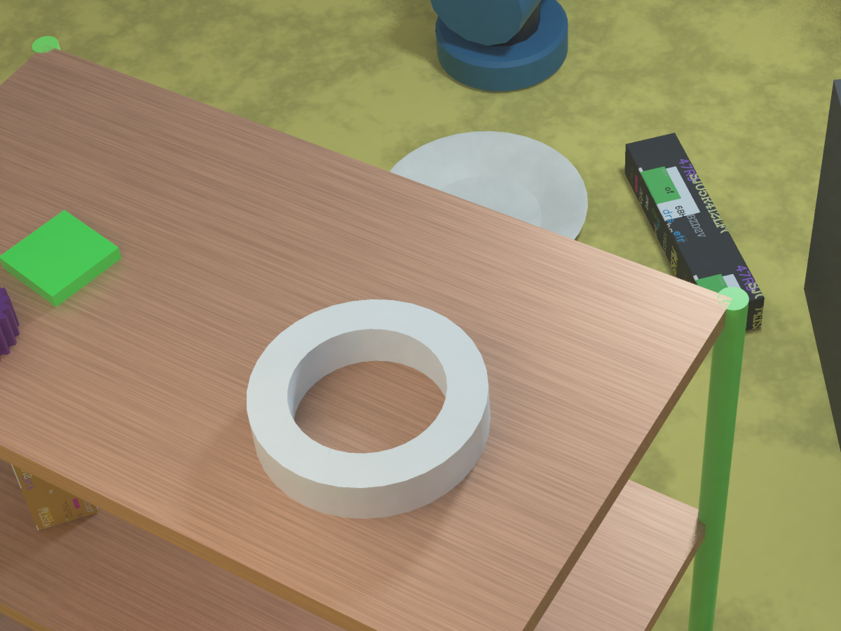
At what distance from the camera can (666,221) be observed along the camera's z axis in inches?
55.32

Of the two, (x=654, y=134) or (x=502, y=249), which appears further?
(x=654, y=134)

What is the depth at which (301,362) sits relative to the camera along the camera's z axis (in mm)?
833

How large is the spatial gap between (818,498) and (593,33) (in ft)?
1.831

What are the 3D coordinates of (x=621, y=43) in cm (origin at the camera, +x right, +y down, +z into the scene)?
(18.7, -25.4, 161.3)

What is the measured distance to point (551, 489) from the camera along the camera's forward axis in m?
0.801

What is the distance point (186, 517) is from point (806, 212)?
79.9cm

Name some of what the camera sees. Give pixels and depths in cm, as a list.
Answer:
- box [688,220]: 140.4 cm

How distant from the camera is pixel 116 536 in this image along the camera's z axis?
1.030 meters

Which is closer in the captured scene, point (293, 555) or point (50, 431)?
point (293, 555)

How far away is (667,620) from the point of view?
119.8 centimetres

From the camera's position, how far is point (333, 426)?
2.736 ft

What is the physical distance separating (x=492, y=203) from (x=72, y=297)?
630 mm

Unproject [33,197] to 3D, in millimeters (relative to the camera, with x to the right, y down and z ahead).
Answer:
(-214, -65, 956)

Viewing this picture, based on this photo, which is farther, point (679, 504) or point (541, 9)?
point (541, 9)

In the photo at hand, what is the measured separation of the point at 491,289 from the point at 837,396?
1.601 feet

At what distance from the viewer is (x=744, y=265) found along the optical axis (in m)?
1.367

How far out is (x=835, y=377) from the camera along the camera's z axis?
4.218 feet
